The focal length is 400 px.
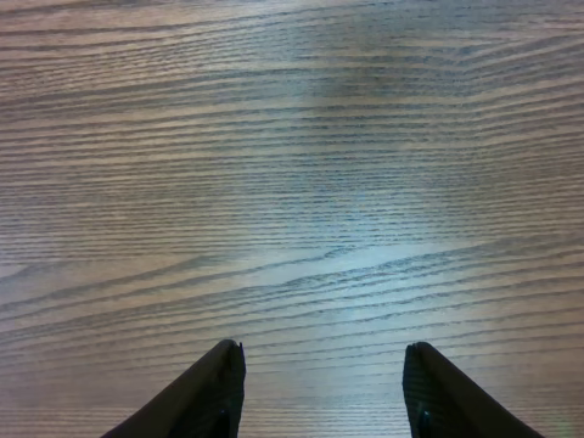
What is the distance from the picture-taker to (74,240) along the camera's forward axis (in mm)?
227

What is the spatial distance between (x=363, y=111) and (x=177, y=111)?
8.5 cm

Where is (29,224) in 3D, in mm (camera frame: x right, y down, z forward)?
(-143, 3, 227)

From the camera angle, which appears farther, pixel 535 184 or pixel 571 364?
pixel 571 364

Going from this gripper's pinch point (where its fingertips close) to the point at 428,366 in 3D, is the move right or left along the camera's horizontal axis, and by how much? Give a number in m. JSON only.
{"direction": "right", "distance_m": 0.019}

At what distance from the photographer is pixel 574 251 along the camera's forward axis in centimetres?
18.4

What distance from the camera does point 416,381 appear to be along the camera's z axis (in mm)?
83

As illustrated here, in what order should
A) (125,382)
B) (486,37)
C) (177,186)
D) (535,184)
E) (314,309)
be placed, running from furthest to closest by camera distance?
(125,382), (314,309), (177,186), (535,184), (486,37)

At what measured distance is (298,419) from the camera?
0.876ft

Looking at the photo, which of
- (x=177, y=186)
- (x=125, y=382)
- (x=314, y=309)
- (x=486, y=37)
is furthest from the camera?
(x=125, y=382)

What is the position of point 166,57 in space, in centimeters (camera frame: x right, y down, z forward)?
(-5.4, -7.0, 17.5)

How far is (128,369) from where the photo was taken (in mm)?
269

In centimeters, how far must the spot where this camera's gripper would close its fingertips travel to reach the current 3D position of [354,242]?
11.2

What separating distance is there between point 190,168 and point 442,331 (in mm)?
162

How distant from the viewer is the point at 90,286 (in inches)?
9.48

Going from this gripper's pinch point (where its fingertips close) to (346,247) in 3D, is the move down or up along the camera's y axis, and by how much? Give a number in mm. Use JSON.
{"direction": "up", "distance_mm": 20}

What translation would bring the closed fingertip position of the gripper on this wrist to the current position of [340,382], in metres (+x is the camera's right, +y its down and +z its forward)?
(0.023, 0.069, 0.152)

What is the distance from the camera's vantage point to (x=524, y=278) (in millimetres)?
195

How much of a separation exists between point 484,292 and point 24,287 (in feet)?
0.875

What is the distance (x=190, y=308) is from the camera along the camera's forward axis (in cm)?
23.7

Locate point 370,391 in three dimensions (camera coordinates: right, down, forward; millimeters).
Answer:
(50, 109, 246)

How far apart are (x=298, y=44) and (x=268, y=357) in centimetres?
17.9

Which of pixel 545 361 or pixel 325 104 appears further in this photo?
pixel 545 361

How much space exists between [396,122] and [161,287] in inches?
6.24

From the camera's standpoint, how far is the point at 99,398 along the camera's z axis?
0.940ft

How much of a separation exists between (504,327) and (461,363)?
0.034 meters
